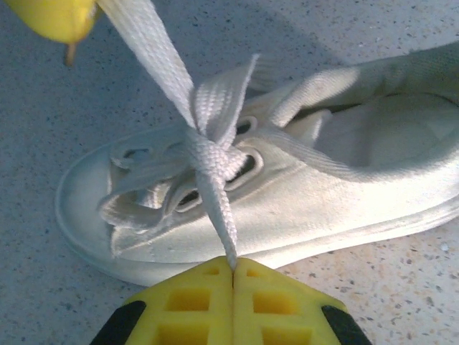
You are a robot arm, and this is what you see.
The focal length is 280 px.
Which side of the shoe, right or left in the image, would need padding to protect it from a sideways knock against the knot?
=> Left.
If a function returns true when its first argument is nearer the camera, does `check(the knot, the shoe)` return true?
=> Yes.
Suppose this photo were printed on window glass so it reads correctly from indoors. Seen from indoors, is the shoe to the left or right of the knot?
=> Right.
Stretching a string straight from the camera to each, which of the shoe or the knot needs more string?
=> The shoe.
